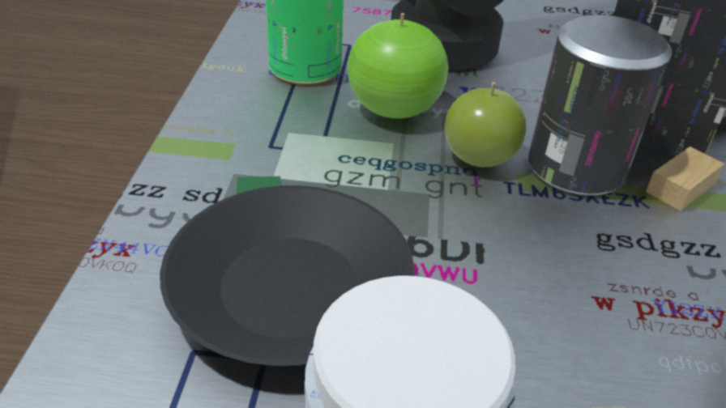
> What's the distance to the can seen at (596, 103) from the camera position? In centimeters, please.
44.9 cm
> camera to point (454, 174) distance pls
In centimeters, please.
51.3 cm
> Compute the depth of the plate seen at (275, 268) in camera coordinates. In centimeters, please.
42.3 cm
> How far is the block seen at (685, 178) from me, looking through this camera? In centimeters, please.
49.1 cm
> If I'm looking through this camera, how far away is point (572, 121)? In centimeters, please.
46.5 cm
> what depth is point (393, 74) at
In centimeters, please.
51.9 cm
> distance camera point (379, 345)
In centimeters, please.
25.7 cm
